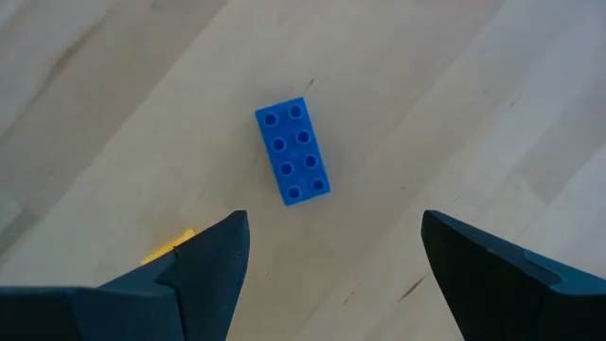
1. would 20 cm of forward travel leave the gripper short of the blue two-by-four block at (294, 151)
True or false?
False
